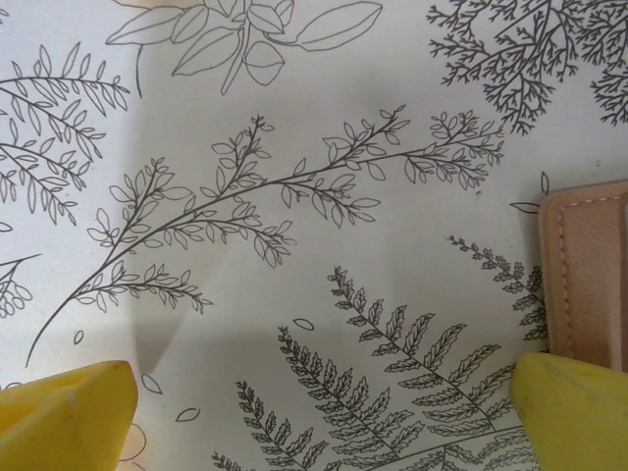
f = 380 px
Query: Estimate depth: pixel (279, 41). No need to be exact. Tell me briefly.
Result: Roughly 0.09 m from the viewpoint.
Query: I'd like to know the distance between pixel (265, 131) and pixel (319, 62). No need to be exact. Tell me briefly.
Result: Straight line: 0.02 m.
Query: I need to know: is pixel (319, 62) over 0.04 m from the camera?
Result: Yes.
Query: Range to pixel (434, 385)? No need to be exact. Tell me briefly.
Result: It's 0.09 m away.
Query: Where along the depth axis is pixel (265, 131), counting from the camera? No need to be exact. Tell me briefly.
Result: I'd estimate 0.09 m.
